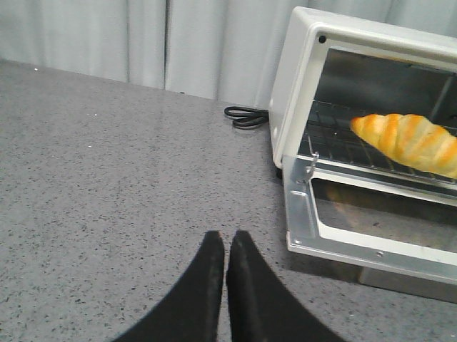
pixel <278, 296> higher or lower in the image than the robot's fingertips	lower
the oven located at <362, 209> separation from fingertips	36.6 centimetres
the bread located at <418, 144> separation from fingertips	34.5 centimetres
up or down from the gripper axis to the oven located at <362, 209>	down
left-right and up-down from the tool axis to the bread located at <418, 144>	right 21.1 centimetres, down 5.1 centimetres
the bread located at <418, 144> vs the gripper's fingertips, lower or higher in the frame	higher
